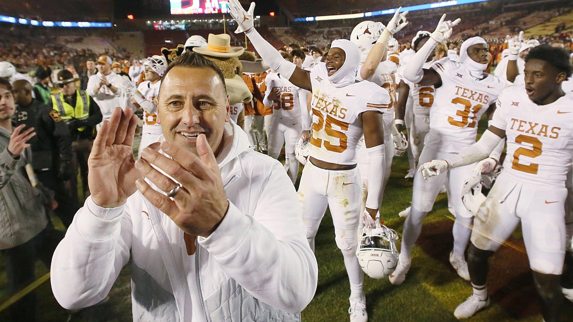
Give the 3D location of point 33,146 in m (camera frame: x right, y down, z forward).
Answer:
(-1.86, -0.11, 2.48)

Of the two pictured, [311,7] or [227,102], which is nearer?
[227,102]

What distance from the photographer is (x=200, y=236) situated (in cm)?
61

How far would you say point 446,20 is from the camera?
6.09 ft

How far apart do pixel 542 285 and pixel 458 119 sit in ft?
3.25

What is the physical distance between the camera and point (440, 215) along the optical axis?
2447mm

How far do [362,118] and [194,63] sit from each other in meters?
1.14

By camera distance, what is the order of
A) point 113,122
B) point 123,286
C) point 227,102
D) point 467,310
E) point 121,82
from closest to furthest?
point 113,122, point 227,102, point 467,310, point 123,286, point 121,82

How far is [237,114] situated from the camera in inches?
81.1

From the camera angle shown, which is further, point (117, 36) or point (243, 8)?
point (117, 36)

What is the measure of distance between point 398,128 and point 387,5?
81 centimetres

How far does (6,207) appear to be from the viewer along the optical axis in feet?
6.27

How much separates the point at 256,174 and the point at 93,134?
9.93ft

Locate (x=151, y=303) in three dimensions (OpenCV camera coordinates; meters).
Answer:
(-0.40, 0.43, 1.01)

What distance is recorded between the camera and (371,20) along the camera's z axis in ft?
6.87

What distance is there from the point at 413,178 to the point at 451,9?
150cm

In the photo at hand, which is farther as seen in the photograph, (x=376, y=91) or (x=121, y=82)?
(x=121, y=82)

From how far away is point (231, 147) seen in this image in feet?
3.03

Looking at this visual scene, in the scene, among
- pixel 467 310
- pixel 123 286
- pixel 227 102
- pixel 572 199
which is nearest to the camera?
pixel 227 102

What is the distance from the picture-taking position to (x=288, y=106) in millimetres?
3777

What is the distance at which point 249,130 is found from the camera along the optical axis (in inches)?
183

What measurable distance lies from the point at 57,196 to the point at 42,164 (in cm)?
27

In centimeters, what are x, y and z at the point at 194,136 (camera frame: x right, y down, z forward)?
(-23, -6, 84)
